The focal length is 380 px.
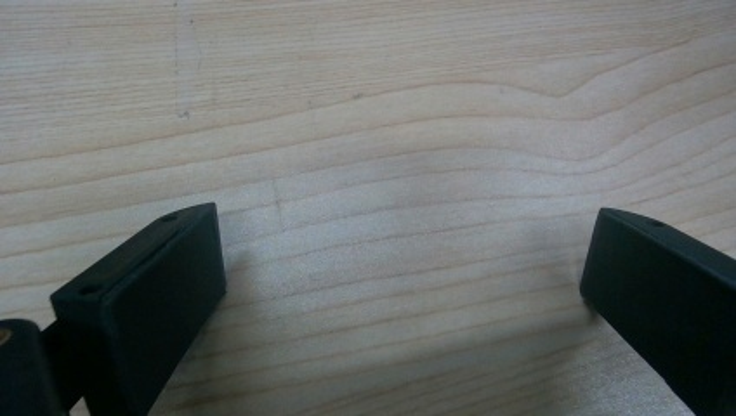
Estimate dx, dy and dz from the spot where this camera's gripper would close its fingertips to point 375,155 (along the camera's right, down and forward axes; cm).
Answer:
(-0.7, -2.4, 0.4)

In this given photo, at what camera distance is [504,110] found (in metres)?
0.12

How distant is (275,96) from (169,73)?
39mm

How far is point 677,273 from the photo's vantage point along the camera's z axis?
6.5 cm

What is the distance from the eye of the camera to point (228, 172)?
0.12 metres

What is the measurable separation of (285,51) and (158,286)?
0.328 feet

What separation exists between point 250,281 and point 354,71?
79mm

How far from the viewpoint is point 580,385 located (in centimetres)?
9.1

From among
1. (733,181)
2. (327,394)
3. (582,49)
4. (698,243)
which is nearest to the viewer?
(698,243)

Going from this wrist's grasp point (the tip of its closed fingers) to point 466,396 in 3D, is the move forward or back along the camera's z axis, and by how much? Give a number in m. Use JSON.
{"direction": "back", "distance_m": 0.024}

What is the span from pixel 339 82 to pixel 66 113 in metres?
0.09

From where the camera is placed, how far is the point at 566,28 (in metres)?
0.14

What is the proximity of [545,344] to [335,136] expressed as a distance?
0.275 feet

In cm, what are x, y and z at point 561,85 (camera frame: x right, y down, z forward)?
(6.7, -4.3, 13.0)

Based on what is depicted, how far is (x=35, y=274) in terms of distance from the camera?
101 millimetres

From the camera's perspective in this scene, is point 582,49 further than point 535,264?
Yes

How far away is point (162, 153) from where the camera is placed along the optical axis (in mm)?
117

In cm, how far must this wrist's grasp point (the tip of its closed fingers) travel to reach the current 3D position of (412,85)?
5.2

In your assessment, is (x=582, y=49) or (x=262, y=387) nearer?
(x=262, y=387)

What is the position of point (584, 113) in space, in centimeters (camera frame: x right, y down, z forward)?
(7.2, -3.2, 12.5)

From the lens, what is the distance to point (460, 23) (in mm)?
142

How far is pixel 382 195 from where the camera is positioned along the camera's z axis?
0.11 m

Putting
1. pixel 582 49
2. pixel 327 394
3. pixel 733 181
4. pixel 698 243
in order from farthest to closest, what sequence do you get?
pixel 582 49 > pixel 733 181 > pixel 327 394 > pixel 698 243

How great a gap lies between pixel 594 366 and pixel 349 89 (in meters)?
0.11

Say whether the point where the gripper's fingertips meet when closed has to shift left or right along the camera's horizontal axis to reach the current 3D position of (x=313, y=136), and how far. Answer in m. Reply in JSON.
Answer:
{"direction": "left", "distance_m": 0.027}

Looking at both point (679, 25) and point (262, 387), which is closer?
point (262, 387)

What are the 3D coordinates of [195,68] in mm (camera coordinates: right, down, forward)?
(-61, -49, 132)
